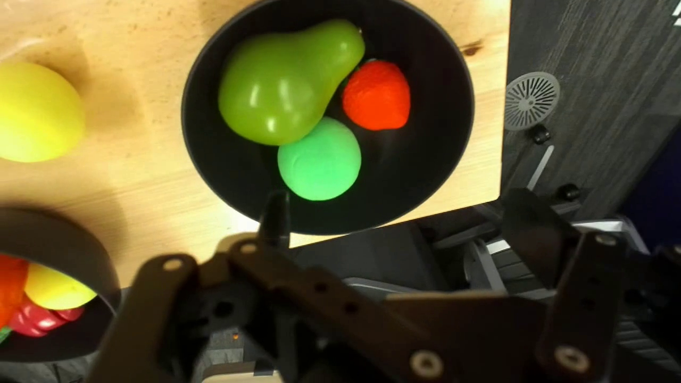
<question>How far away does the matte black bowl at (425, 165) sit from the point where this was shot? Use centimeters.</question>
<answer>28.1 centimeters.</answer>
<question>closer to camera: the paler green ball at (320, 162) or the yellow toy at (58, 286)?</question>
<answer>The paler green ball.</answer>
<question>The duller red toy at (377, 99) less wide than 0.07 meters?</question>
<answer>yes</answer>
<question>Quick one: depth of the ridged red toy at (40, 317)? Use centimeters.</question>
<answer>About 34.5 centimeters.</answer>
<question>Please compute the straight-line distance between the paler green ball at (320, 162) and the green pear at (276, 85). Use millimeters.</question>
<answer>61 millimeters</answer>
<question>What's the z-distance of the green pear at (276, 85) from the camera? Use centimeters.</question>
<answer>Depth: 21.4 centimeters.</answer>
